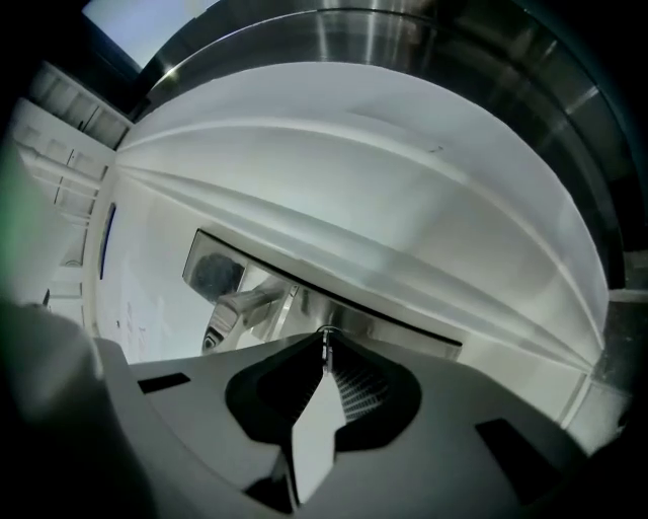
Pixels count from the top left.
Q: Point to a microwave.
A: Not in this picture
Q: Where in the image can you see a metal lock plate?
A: 405,327
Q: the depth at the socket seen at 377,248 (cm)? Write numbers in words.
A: No socket in view
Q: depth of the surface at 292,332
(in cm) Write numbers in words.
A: Thirteen centimetres
